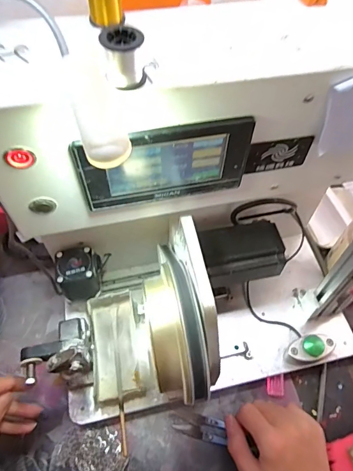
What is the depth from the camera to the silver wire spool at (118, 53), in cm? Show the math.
Edge pixels: (122, 24), (122, 90)
Actual size across the view ~ 4.2 cm
Apparent size = 90 - 24 = 66 px
Focal length ~ 380 px
Depth = focal length * actual size / apparent size = 380 * 4.2 / 66 = 24.2 cm
